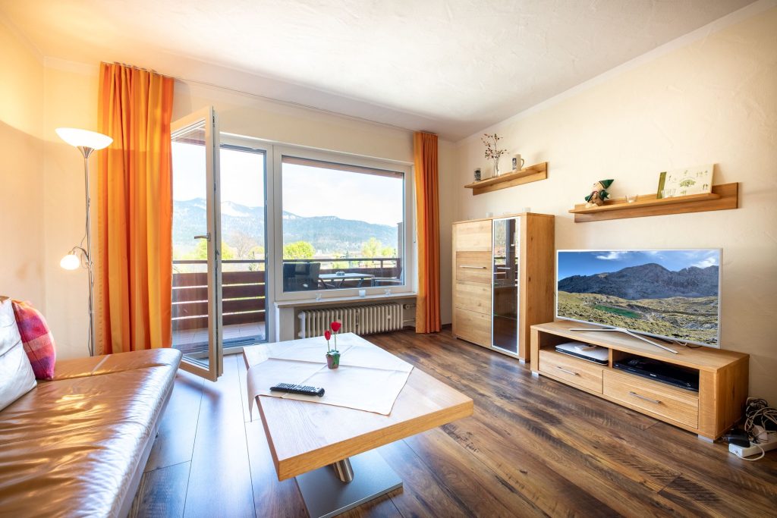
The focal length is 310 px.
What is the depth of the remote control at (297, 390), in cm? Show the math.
Opposite edges: (271, 386), (324, 393)
Physical span across the view ≈ 22.1 cm
Apparent span = √((324 - 271)² + (393 - 386)²) = 53 px
Depth = focal length × physical span / apparent span = 310 × 22.1 / 53 = 129.3 cm
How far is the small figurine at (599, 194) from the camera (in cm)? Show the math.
Opposite edges: (610, 178), (591, 205)
Physical span across the view ≈ 27.3 cm
Apparent span = √((610 - 591)² + (205 - 178)²) = 33 px
Depth = focal length × physical span / apparent span = 310 × 27.3 / 33 = 256.5 cm
